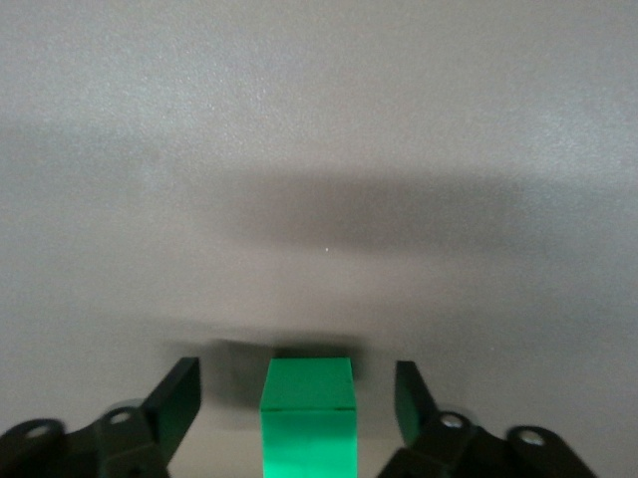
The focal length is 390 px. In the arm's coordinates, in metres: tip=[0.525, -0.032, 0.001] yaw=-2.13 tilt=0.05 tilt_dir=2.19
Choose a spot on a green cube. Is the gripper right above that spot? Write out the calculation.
Green cube: pixel (309, 403)
Where the gripper would land: (297, 389)
Offset right in the picture ≈ 0.007 m
Offset up in the picture ≈ 0.014 m (measured in the arm's xy plane; from this camera angle, the point appears below the landing spot)
Picture right, in the arm's axes = (cos(yaw), sin(yaw)) = (cos(-2.13), sin(-2.13)) = (-0.531, -0.848)
Picture up, in the arm's axes = (-sin(yaw), cos(yaw)) = (0.848, -0.531)
Move = offset right × picture right + offset up × picture up = 0.007 × (-0.531, -0.848) + 0.014 × (0.848, -0.531) = (0.008, -0.013) m
Goal = tip + move = (0.525, -0.032) + (0.008, -0.013) = (0.533, -0.045) m
Length of the move = √(0.008² + (-0.013)²) = 0.015 m
Lined up (within 0.02 m)? 0.015 < 0.02, so yes
